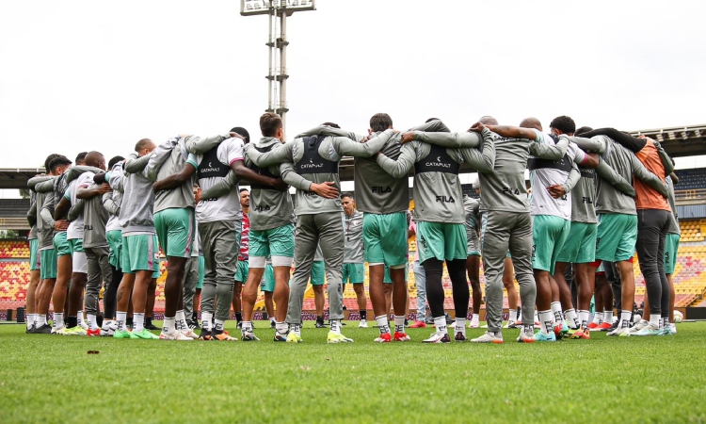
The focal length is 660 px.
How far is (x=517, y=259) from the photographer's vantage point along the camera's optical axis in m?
7.20

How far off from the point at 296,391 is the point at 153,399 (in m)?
0.69

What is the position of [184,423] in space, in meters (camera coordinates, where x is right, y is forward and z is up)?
(-0.67, 2.66, -0.85)

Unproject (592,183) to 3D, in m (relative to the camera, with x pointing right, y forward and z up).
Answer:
(3.10, 8.59, 0.37)

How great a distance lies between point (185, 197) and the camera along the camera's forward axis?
26.5ft

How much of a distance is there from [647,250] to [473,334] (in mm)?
2555

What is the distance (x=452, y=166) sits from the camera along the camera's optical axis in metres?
7.27

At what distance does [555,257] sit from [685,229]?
29952mm

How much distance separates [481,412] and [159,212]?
19.6ft

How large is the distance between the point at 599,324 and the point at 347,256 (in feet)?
19.8

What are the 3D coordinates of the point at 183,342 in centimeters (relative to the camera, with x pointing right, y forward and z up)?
(-183, 713, -140)

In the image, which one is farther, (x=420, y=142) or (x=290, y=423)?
(x=420, y=142)

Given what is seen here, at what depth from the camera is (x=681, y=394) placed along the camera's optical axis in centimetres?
340

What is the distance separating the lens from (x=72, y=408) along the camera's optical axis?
2957 mm

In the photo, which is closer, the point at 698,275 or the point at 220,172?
the point at 220,172

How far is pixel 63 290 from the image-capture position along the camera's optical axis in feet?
31.9

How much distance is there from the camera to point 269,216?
778cm

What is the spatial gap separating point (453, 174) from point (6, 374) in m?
4.76

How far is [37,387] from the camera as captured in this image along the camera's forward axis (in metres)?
3.48

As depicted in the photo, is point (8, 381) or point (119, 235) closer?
point (8, 381)

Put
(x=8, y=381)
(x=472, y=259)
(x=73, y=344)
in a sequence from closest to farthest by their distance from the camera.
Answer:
1. (x=8, y=381)
2. (x=73, y=344)
3. (x=472, y=259)

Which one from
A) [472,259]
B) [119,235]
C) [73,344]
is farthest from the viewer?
[472,259]

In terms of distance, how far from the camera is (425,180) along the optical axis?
7.23 meters
